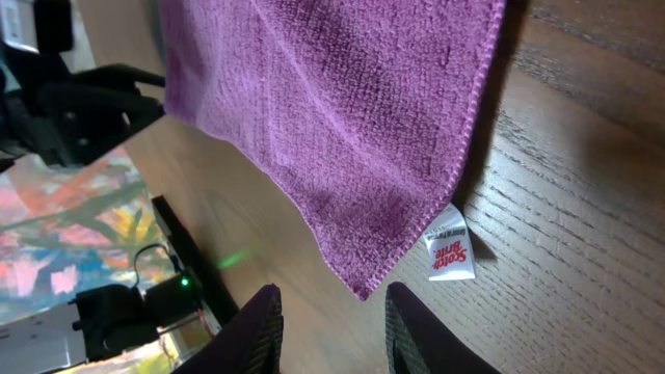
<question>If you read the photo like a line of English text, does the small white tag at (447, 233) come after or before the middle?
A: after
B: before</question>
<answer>A</answer>
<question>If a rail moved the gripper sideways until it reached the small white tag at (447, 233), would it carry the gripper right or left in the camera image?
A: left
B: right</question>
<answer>B</answer>
